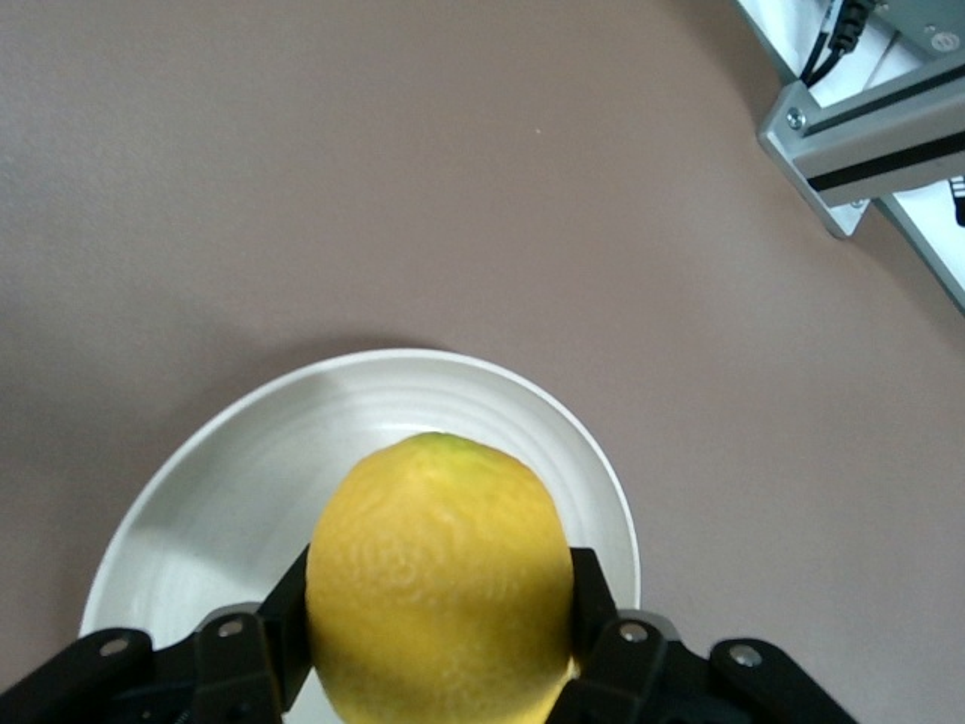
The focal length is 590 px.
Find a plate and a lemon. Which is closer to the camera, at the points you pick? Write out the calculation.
Plate: at (226, 513), depth ≈ 19.3 cm
Lemon: at (441, 569), depth ≈ 11.2 cm
Compare the depths: 11.2 < 19.3
Closer to the camera: lemon
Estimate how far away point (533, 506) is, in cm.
12.6
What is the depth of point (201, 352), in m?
0.199
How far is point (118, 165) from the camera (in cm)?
18.9
